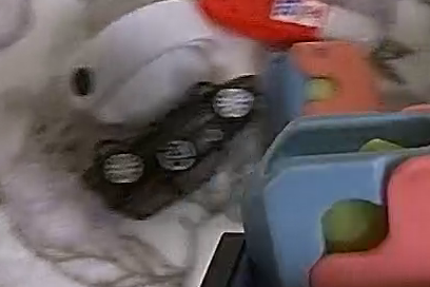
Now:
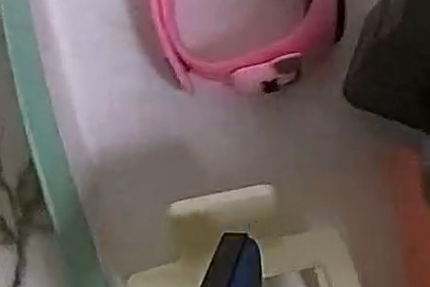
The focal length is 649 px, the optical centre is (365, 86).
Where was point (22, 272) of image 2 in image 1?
out of view
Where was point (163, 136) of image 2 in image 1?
out of view
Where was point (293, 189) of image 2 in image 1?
out of view
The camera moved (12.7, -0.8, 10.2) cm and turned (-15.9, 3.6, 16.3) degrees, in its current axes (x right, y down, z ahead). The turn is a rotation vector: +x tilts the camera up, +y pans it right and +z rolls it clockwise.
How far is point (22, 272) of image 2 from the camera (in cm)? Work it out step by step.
Match in image 1: out of view, so can't triangulate
Depth by eye ≈ 14.7 cm
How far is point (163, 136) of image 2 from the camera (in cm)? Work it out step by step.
Match in image 1: out of view, so can't triangulate
Depth by eye ≈ 16.1 cm
